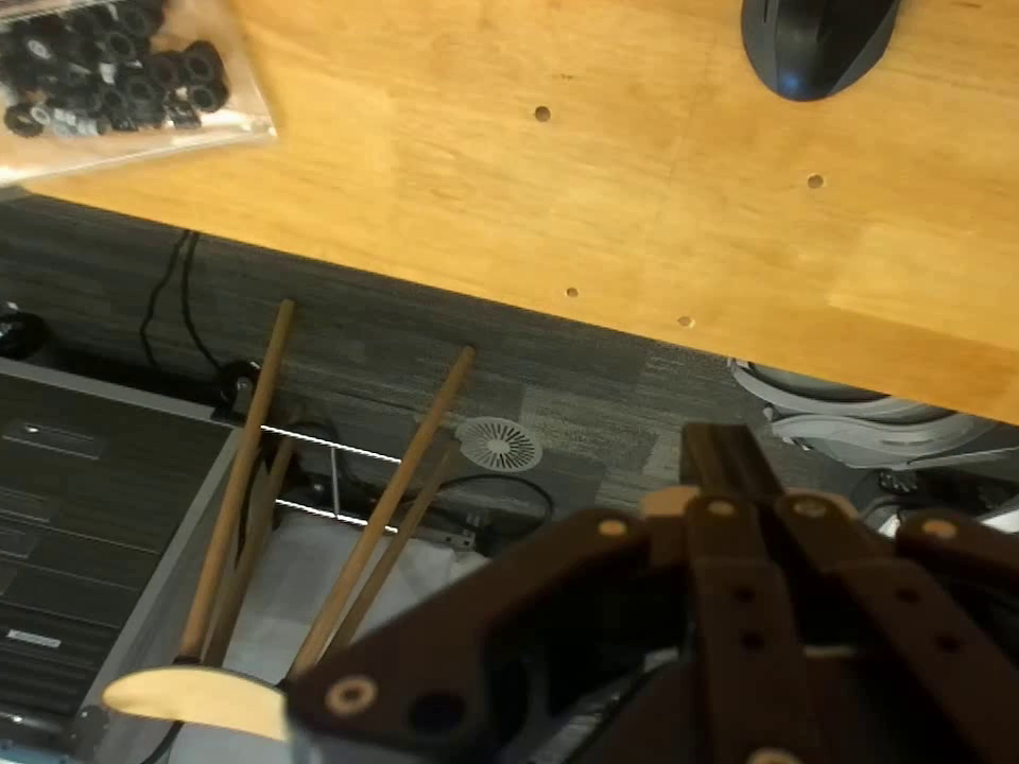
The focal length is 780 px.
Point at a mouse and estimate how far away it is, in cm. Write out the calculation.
Location: (816, 40)
Edge pixels: (746, 50), (884, 50)
Span in pixels = 884 − 746 = 138 px
Physical span ≈ 6.3 cm
Depth = focal length × physical span ÷ span in pixels = 780 × 6.3 ÷ 138 = 35.6 cm
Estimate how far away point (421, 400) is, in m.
1.88
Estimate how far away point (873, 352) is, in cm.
52.5
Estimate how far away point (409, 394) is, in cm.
186.8
